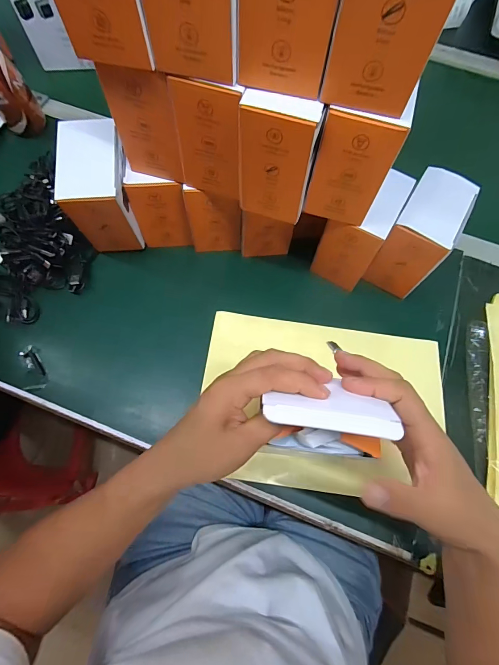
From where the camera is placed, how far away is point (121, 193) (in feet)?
1.163

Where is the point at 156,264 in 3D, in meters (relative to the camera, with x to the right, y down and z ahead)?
(-0.127, -0.092, 0.460)

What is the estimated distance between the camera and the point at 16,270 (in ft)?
1.388

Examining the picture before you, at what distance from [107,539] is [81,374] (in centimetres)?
19.5

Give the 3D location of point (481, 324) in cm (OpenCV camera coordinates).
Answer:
(29.4, -1.0, 42.6)

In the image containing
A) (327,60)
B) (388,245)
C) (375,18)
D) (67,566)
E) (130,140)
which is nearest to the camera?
(375,18)

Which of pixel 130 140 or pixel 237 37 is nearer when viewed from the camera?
pixel 237 37

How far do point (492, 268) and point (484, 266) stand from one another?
0.011 meters

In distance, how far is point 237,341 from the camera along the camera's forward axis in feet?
1.394

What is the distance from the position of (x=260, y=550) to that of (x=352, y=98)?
463 millimetres

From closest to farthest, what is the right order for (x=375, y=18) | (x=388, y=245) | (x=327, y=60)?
(x=375, y=18) < (x=327, y=60) < (x=388, y=245)

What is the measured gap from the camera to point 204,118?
0.285 meters

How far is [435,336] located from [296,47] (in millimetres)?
354

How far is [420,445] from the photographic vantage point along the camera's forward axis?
0.809ft

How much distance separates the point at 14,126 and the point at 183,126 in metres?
0.374

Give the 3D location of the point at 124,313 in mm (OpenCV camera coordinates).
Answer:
(-165, -26, 443)

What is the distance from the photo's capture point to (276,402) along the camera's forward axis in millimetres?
238

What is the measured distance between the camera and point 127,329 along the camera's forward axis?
438 millimetres

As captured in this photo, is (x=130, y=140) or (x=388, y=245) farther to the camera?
(x=388, y=245)

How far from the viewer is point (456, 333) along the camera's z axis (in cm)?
43.1

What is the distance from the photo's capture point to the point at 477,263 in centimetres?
47.7

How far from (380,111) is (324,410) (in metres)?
0.224

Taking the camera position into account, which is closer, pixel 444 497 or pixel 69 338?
pixel 444 497
